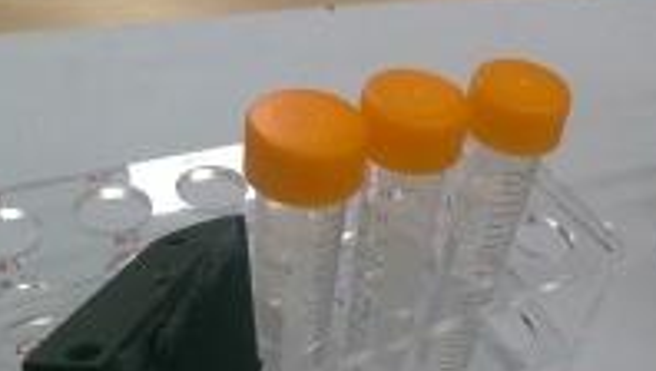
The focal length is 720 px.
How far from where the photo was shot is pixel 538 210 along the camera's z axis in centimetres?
19.4

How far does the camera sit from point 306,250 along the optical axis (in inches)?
5.25

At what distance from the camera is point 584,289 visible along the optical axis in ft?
0.882

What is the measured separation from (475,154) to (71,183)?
100 mm

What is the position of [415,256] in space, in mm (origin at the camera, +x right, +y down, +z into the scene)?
(19, 15, 152)

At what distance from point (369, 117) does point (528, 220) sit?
0.256ft

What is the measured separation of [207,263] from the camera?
0.085 meters

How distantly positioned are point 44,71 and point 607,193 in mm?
265

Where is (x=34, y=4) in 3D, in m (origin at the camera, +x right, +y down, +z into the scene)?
(-0.163, -0.101, 0.453)

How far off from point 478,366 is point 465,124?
4.93 inches

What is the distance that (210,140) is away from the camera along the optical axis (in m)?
0.327

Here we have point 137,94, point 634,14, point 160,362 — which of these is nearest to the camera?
point 160,362

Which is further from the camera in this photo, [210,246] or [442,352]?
[442,352]

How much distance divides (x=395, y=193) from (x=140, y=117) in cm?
22.1

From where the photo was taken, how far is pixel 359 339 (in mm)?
159

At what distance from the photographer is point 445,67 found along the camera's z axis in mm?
400

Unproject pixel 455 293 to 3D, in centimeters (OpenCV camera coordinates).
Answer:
(3.1, 2.6, 16.9)

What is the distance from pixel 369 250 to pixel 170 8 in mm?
352

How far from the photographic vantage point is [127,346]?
69 millimetres

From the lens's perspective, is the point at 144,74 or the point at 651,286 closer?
the point at 651,286

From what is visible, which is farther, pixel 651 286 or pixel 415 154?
pixel 651 286

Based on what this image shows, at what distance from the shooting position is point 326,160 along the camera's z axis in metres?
0.121

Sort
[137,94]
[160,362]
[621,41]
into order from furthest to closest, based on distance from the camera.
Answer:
[621,41] > [137,94] > [160,362]
